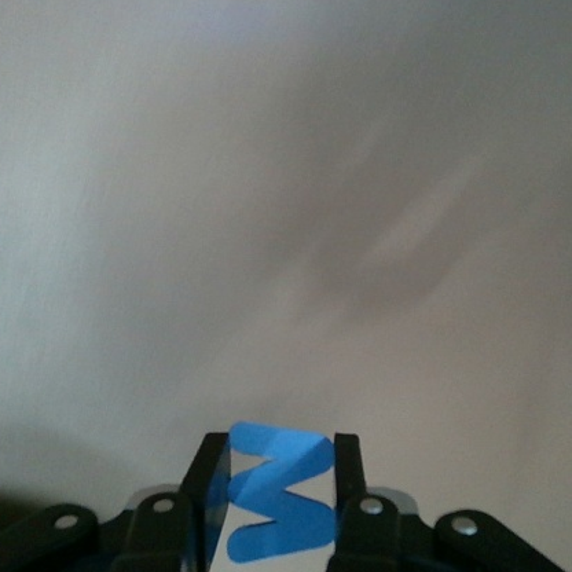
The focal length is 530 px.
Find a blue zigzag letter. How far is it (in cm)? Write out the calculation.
Location: (301, 455)
Endpoints: (281, 428), (281, 554)
Size in pixels = 554 - 428 = 126 px
Physical size ≈ 3.3 cm
Depth = focal length × physical size / size in pixels = 530 × 3.3 / 126 = 13.9 cm
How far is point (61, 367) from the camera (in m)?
0.214
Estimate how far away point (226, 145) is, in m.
0.187
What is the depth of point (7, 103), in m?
0.174
